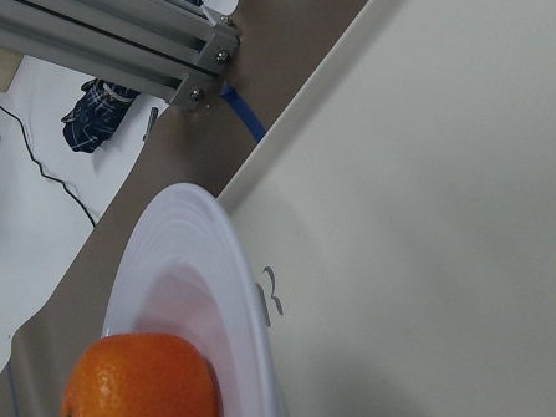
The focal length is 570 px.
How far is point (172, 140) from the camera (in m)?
0.442
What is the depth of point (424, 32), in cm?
28.8
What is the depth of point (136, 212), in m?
0.465
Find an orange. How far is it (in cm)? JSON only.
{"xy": [139, 408], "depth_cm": 18.3}
